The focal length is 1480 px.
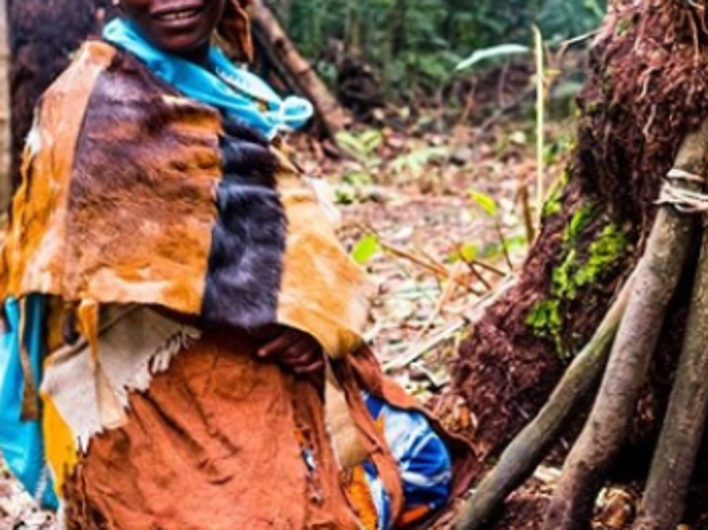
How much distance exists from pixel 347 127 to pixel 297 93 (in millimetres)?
455

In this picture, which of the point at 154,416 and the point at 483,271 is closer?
the point at 154,416

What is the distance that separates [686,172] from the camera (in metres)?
3.60

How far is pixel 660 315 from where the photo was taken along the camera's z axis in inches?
143

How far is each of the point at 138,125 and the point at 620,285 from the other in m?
1.39

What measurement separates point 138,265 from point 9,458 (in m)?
0.81

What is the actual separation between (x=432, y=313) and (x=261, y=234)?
89.1 inches

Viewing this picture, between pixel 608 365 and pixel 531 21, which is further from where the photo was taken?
pixel 531 21

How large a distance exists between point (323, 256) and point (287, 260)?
0.40 feet

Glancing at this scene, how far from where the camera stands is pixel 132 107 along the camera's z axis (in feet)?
12.7

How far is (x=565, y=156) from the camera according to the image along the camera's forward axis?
4.64 meters

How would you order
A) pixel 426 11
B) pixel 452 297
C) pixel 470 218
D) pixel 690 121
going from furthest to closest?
pixel 426 11
pixel 470 218
pixel 452 297
pixel 690 121

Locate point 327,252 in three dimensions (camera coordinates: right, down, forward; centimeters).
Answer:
(-7, -3, 410)

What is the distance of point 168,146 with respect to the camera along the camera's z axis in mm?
3894

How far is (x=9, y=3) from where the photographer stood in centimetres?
937

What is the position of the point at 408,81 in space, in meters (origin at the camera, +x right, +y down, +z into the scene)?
(0.42, -1.43, 11.51)

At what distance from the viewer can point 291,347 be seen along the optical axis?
4.01 metres

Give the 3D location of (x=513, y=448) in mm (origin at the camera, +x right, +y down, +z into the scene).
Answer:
(416, 479, 3856)

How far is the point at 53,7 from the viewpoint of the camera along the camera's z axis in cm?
927

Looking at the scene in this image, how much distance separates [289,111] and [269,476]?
1.11m

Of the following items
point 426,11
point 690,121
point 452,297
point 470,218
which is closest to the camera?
point 690,121

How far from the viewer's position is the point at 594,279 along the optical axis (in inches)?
164
